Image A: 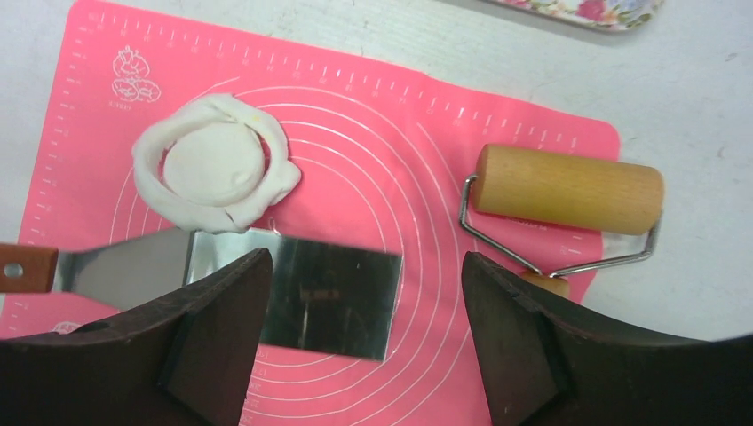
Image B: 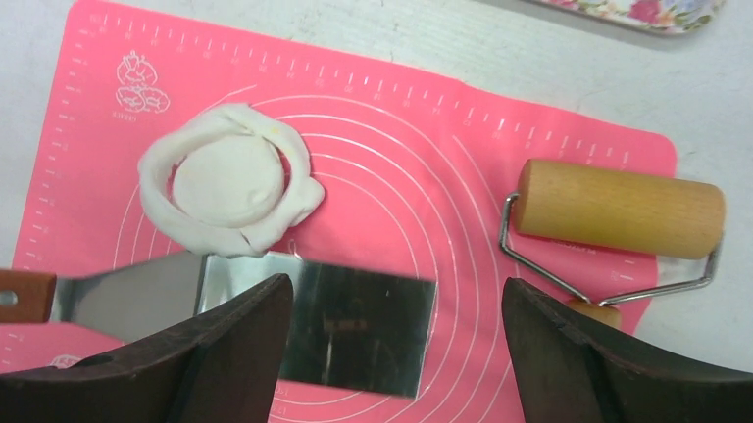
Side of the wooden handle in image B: left.
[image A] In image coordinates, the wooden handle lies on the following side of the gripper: left.
